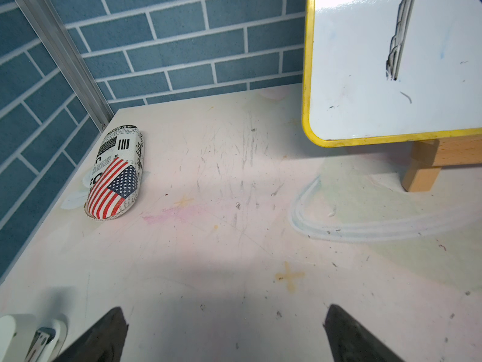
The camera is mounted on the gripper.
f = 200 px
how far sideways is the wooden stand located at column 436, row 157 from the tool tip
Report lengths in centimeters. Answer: 16.3cm right
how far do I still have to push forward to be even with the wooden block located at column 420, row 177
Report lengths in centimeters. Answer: 10.7cm
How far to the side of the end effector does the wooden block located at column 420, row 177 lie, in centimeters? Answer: 17.6cm right
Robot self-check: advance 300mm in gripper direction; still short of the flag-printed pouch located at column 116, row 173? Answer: no
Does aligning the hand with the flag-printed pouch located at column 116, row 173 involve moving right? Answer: no
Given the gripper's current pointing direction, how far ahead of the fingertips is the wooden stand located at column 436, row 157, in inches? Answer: 3.5in
